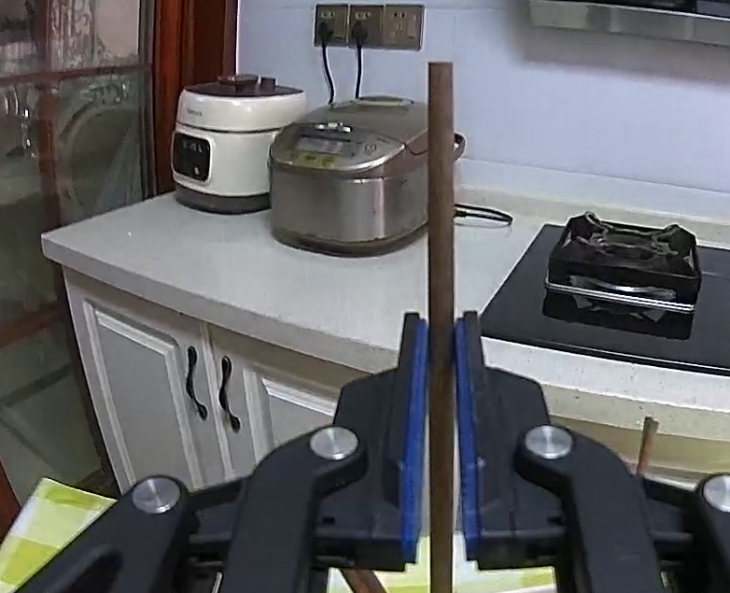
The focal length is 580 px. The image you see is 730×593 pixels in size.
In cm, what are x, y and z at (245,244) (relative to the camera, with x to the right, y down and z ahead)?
(-19.9, -8.2, 93.8)

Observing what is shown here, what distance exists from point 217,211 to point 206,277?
0.309 m

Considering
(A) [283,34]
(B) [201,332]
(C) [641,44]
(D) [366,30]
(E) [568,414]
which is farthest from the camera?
(A) [283,34]

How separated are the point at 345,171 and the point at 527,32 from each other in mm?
484

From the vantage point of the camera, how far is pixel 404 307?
28.81 inches

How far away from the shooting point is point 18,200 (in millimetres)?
1021

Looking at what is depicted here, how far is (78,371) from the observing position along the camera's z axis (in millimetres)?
1283

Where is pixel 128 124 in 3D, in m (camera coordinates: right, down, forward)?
(-0.583, -0.387, 1.269)

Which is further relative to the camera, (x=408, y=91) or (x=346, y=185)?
(x=408, y=91)

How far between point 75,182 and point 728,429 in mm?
1273

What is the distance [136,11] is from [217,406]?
0.931 metres

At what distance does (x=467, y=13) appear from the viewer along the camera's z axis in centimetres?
101.4

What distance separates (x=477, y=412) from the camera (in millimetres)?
92

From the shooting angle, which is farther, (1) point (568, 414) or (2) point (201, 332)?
(2) point (201, 332)

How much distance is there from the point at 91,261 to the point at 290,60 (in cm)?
66.8

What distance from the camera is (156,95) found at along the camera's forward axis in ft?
4.139

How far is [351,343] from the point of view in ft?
2.174

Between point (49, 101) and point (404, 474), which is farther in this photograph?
point (49, 101)

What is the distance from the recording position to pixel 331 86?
1211 millimetres

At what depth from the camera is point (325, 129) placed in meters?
0.860

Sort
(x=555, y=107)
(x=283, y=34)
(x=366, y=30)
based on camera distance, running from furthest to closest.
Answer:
(x=283, y=34) → (x=366, y=30) → (x=555, y=107)

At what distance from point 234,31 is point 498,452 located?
1.396 m

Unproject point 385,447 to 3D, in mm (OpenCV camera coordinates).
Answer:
(3, 24, 88)
